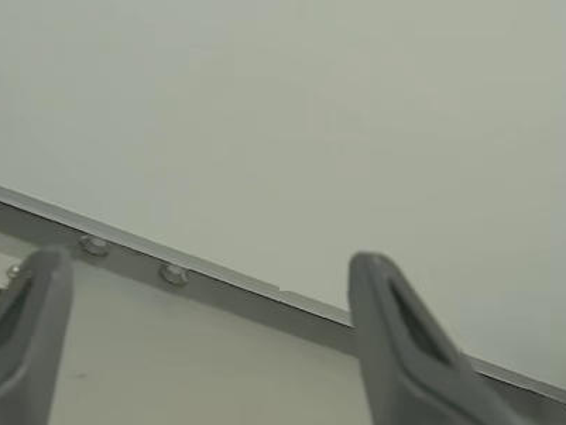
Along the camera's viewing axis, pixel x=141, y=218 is seventy-one centimetres out.
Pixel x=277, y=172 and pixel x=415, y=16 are nineteen centimetres apart.
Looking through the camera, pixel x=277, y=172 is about sixty-nine centimetres away.
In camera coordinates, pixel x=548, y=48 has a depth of sixty-three centimetres.
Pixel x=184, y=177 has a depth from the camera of sixty-nine centimetres.
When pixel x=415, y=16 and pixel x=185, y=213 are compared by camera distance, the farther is pixel x=185, y=213.
